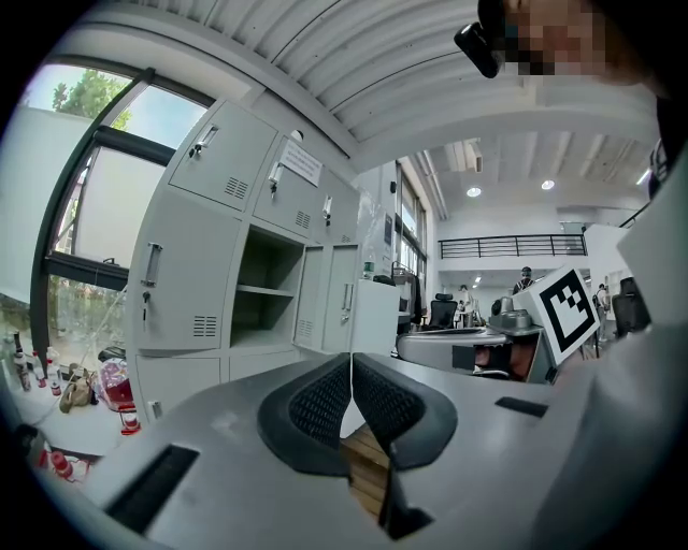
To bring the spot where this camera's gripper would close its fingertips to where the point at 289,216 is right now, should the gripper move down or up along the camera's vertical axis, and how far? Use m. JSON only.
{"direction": "up", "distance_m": 0.287}

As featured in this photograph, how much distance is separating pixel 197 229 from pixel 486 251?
22.820ft

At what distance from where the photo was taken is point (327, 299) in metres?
0.59

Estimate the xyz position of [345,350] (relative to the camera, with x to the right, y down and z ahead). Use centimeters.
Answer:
(-0.3, 26.4, 53.2)

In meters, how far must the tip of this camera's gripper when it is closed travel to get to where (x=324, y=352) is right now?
0.49

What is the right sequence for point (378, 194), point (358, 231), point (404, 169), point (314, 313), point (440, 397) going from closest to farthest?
point (440, 397) → point (314, 313) → point (358, 231) → point (378, 194) → point (404, 169)

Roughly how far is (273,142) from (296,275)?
1.915ft

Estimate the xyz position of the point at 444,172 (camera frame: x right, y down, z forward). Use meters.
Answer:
(2.992, -3.140, 4.051)

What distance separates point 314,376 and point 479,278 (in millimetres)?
6743

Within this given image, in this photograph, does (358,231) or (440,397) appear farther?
(358,231)

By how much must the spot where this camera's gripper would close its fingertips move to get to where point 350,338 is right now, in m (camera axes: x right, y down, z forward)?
(0.007, 0.167, 0.425)

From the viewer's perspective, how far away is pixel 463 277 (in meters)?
5.27

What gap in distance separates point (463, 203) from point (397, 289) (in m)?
6.28

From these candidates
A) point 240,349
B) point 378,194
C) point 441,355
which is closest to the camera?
point 441,355

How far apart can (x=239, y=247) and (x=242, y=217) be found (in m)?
0.10

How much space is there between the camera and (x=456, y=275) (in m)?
5.37

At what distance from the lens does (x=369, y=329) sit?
36.90 inches

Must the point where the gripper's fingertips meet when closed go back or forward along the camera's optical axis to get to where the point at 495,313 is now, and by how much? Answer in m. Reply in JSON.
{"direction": "forward", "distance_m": 0.036}

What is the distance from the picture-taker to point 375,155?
147.4 cm

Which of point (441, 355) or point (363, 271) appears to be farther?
point (363, 271)

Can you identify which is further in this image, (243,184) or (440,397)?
(243,184)

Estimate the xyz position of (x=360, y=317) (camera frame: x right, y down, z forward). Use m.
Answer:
(0.078, 0.237, 0.880)

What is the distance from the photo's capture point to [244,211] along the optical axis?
0.47m

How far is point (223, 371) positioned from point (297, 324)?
0.32m

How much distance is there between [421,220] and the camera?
5365 mm

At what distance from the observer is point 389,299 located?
1115 millimetres

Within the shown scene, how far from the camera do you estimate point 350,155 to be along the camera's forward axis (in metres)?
1.57
